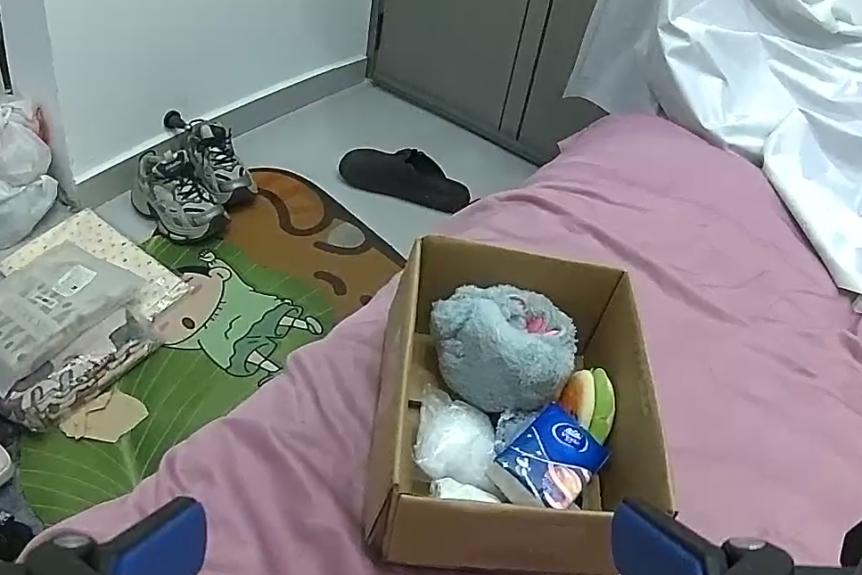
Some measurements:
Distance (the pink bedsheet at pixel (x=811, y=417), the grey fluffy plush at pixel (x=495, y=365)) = 28.8 cm
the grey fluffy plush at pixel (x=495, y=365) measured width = 8.9 cm
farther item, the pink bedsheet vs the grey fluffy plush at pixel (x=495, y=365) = the pink bedsheet
